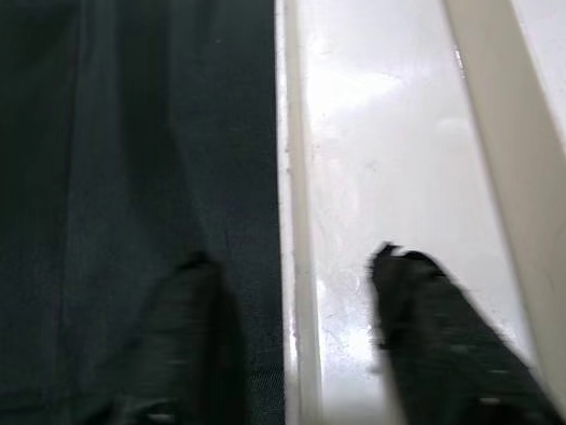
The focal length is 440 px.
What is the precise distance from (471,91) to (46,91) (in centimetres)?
14.3

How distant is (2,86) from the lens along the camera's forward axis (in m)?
0.154

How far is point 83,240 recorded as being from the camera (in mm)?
123

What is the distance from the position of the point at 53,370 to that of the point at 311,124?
0.102 m

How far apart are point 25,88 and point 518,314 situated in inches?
6.79

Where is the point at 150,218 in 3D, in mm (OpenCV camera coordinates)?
(-38, 2, 124)

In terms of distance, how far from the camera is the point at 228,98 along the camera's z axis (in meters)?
0.143

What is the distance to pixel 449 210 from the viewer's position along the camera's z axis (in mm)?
135

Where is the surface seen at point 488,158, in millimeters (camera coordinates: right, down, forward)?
(61, -16, 134)

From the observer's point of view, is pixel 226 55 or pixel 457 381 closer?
pixel 457 381

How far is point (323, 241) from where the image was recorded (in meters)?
0.121

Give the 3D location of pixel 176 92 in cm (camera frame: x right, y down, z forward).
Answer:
(-3.6, -4.0, 14.7)

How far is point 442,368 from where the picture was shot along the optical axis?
0.232ft

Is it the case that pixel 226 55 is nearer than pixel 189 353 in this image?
No

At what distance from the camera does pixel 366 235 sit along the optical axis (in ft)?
0.410

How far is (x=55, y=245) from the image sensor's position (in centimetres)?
12.3

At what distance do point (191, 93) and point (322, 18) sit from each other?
0.056 m

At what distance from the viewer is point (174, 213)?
0.408 ft

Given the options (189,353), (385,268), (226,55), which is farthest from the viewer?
(226,55)

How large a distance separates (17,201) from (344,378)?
0.358 feet

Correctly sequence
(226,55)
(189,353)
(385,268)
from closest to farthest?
1. (189,353)
2. (385,268)
3. (226,55)

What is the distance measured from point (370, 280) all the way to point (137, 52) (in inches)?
4.57

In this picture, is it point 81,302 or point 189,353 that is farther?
point 81,302
